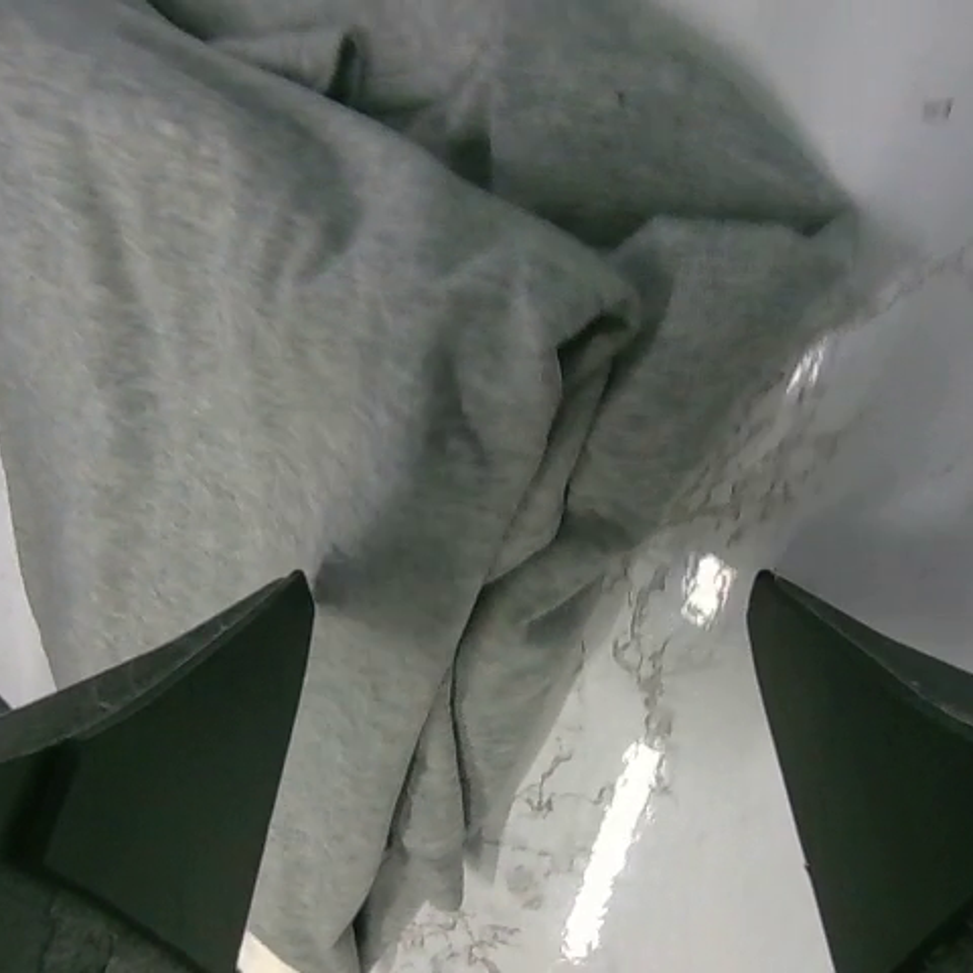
Question: How far off is the cloth at (284, 345) from the hand's fingertips?
Answer: Approximately 69 millimetres.

